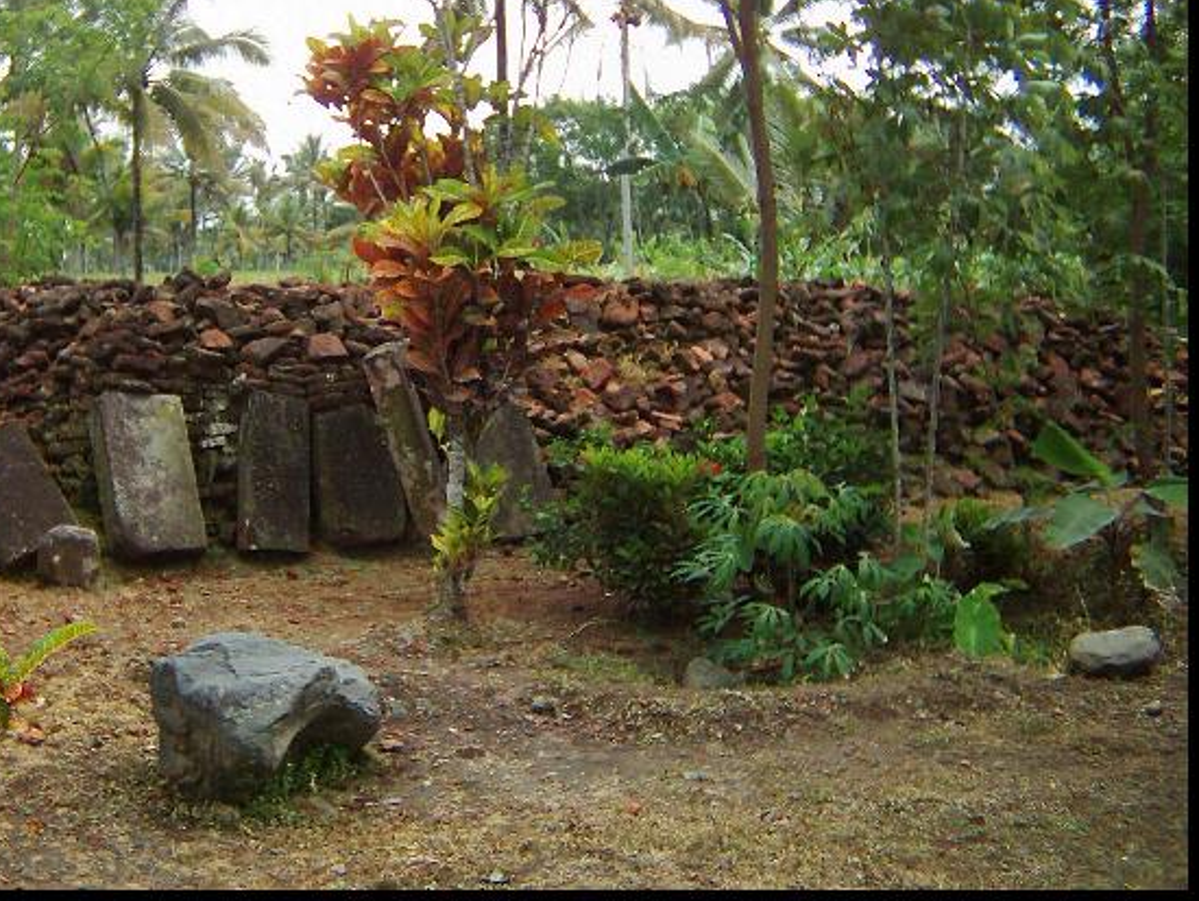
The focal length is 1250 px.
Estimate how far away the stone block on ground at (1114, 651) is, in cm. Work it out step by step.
Edges: (1066, 660), (1162, 646)
True span ≈ 32.9 cm
Span in pixels = √((1162 - 1066)² + (660 - 646)²) = 97 px
Distance from the camera = focal length · true span / span in pixels = 1250 · 32.9 / 97 = 424.0 cm
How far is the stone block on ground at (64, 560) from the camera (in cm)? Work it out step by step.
Edges: (35, 555), (100, 555)
True span ≈ 31.5 cm
Span in pixels = 100 - 35 = 65 px
Distance from the camera = focal length · true span / span in pixels = 1250 · 31.5 / 65 = 605.8 cm
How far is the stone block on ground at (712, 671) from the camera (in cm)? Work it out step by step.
Edges: (681, 677), (744, 677)
True span ≈ 24.6 cm
Span in pixels = 744 - 681 = 63 px
Distance from the camera = focal length · true span / span in pixels = 1250 · 24.6 / 63 = 488.1 cm
